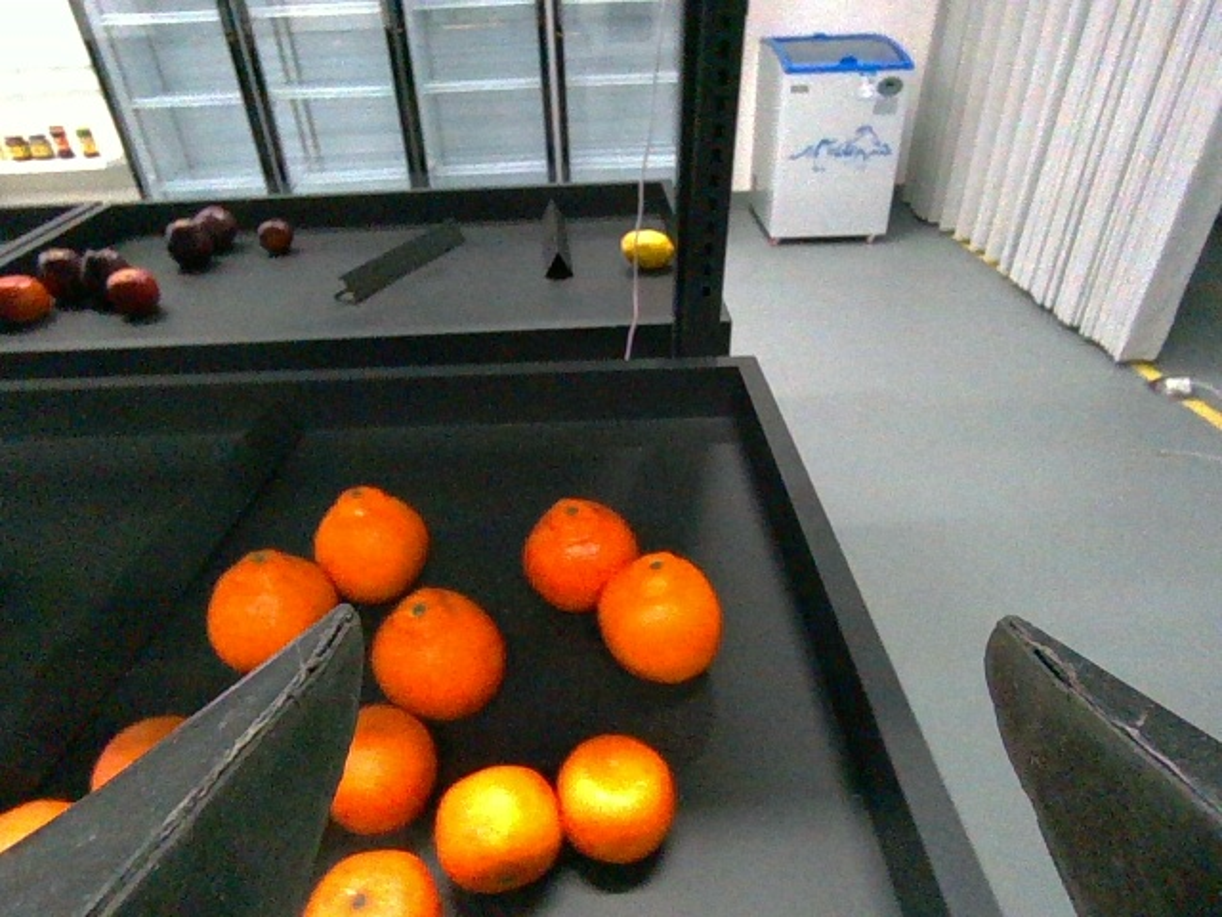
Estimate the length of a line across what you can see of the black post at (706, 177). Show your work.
Physical span ≈ 5.6 cm
Edge pixels: (678, 176), (729, 179)
Span in the image = √((729 − 678)² + (179 − 176)²) = 51 px
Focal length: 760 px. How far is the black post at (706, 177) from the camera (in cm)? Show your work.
Depth = focal length × physical span ÷ span in the image = 760 × 5.6 ÷ 51 = 83.5 cm
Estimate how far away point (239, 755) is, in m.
0.07
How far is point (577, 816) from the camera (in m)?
0.44
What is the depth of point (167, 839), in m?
0.06
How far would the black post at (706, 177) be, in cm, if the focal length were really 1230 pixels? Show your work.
Depth = focal length × physical span ÷ span in the image = 1230 × 5.6 ÷ 51 = 135.1 cm
